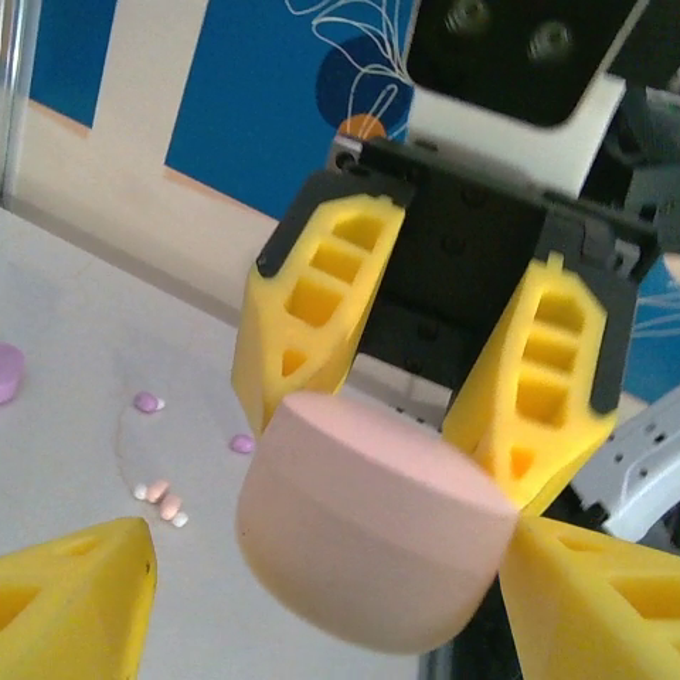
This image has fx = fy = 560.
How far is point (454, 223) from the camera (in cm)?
15.3
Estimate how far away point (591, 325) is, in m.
0.121
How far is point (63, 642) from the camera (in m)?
0.063
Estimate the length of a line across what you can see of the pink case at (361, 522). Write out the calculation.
Real span ≈ 3.9 cm
Edges: (250, 463), (487, 589)
Apparent span = √((487 − 250)² + (589 − 463)²) = 268 px
